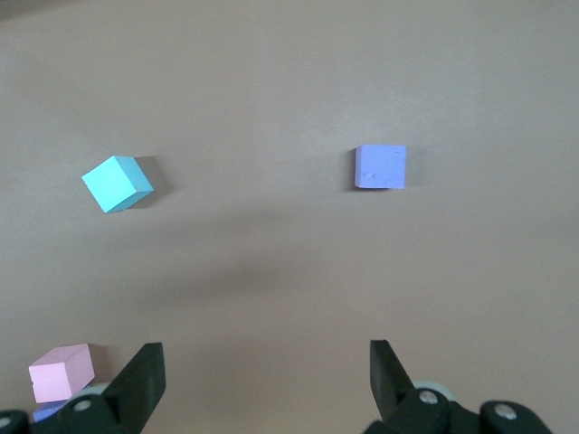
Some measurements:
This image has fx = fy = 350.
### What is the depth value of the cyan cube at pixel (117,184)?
500 mm

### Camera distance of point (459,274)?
555 mm

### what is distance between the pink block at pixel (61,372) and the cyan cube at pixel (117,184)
307 mm

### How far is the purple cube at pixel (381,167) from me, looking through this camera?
482 mm

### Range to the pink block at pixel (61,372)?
536 mm

